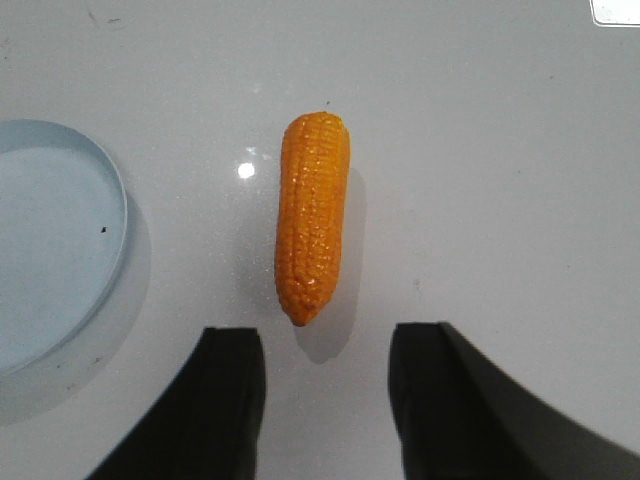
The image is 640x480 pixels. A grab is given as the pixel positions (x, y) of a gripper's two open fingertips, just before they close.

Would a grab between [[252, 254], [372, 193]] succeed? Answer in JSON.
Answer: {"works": true}

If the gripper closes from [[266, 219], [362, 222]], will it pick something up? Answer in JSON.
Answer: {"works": true}

